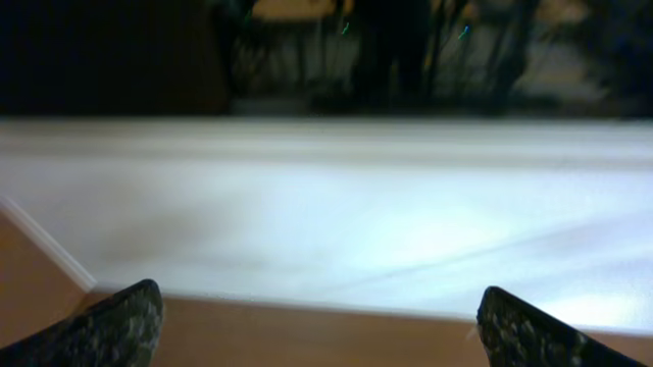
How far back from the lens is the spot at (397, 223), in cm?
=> Estimated at 47 centimeters.
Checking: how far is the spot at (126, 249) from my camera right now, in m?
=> It's 0.60 meters away.
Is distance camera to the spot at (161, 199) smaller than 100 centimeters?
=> Yes.
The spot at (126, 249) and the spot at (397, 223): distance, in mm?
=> About 489 millimeters.
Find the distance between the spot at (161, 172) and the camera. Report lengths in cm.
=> About 46 centimeters.
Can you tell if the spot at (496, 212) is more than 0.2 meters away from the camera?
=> Yes.
